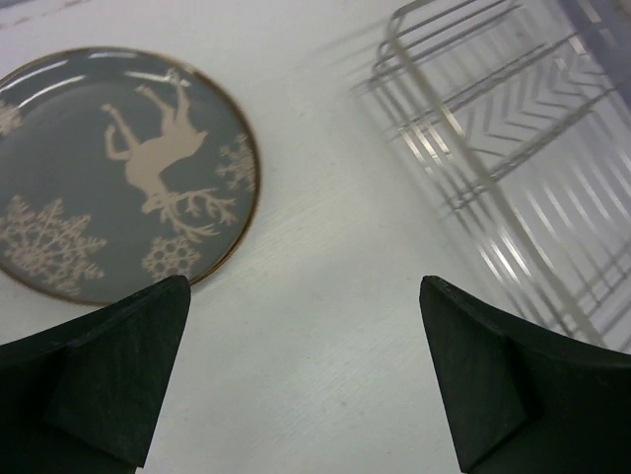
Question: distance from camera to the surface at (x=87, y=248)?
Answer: About 0.288 m.

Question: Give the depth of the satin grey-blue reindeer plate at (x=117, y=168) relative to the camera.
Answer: About 0.309 m.

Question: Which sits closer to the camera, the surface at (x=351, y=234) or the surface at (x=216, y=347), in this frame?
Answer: The surface at (x=216, y=347).

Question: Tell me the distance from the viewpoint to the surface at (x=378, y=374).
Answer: About 0.384 m.

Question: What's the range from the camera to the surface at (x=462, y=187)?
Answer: About 0.453 m.

